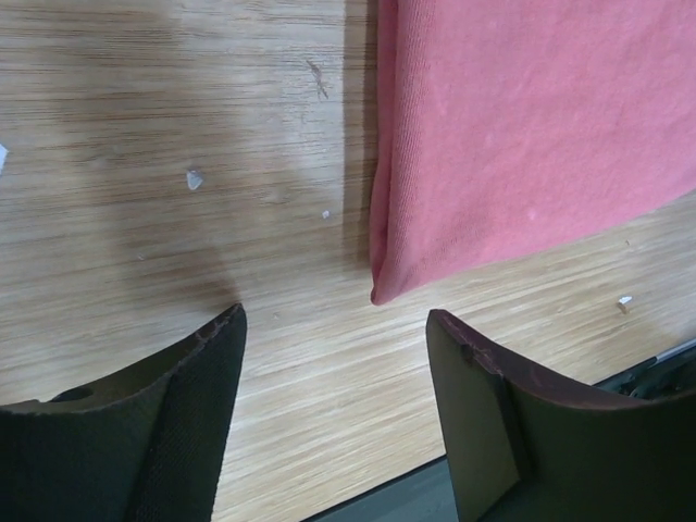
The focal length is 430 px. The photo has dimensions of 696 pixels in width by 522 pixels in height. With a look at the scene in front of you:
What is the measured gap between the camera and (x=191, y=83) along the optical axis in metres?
0.11

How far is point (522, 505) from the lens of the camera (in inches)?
2.98

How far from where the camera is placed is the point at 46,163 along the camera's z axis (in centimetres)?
10.3

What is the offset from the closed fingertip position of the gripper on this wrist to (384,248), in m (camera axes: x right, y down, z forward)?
(0.017, -0.024, 0.011)

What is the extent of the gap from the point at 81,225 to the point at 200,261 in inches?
1.35

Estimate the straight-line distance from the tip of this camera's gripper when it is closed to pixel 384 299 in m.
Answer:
0.03

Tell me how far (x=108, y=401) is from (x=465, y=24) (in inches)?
5.25

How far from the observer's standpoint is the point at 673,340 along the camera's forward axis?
396mm

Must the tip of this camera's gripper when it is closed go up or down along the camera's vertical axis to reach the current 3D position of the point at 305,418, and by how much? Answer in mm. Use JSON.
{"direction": "down", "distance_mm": 54}

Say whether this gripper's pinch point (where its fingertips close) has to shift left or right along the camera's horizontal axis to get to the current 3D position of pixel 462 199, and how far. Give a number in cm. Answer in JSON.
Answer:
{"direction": "right", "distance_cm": 4.6}

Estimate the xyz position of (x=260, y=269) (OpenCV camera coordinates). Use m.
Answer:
(-0.030, 0.002, 0.146)

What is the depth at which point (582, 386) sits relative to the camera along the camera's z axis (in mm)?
81

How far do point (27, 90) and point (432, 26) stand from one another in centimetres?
10.4

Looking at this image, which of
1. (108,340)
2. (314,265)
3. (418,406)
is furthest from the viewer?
(418,406)

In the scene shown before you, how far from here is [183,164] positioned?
4.63 inches

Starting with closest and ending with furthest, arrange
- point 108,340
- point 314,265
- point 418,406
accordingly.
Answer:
point 108,340
point 314,265
point 418,406

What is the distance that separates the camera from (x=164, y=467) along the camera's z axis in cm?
8.0

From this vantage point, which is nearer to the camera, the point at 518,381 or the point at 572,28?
the point at 518,381

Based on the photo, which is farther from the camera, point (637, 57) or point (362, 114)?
point (637, 57)

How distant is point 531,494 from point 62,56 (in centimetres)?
12.9

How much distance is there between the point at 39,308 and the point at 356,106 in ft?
0.36

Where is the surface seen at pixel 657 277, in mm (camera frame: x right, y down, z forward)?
(223, 10, 305)

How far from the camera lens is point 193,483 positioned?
0.10 m

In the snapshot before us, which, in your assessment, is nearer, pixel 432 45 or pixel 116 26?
pixel 116 26

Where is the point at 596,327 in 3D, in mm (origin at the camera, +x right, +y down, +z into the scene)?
(175, 46, 300)

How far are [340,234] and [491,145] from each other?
64 mm

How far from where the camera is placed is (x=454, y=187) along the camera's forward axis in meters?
0.16
